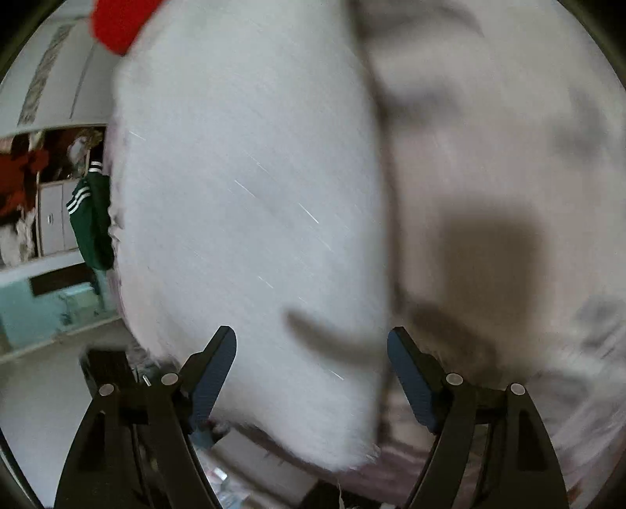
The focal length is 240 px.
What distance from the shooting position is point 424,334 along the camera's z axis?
0.431 feet

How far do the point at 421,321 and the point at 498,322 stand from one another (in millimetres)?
48

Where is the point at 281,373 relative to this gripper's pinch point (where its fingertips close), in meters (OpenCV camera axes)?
(-0.026, 0.058, 0.073)

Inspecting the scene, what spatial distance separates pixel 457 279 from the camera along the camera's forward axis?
0.116 m

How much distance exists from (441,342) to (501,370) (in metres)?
0.048

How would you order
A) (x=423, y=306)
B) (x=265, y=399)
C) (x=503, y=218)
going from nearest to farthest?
(x=503, y=218)
(x=423, y=306)
(x=265, y=399)

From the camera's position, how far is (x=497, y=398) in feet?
0.204

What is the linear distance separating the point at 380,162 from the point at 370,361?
12.6cm

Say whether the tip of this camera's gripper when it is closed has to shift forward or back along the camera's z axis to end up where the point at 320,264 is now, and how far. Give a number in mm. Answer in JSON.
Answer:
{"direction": "forward", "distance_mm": 31}

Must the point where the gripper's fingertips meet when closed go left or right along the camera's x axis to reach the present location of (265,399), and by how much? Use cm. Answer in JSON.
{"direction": "left", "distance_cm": 4.8}

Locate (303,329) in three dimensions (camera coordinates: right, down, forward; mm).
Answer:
(-5, 46, 178)

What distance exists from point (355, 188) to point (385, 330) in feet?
0.291

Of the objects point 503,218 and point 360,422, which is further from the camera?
point 360,422

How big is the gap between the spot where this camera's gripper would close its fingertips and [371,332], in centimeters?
4.3

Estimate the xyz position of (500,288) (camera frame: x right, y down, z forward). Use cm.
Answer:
(10.5, 1.1, 10.2)

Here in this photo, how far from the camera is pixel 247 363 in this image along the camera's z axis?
0.759 ft

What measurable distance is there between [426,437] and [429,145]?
0.668 ft

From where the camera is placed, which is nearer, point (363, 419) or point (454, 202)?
point (454, 202)

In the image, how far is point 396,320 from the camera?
138 mm

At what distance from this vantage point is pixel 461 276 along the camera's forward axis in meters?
0.115

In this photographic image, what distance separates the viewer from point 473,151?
0.323 feet

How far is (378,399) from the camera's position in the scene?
154 mm

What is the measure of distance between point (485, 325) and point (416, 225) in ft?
0.235

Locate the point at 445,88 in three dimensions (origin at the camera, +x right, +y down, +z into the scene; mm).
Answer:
(80, -105, 97)

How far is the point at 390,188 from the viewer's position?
128mm

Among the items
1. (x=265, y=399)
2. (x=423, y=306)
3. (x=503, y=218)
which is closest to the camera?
(x=503, y=218)
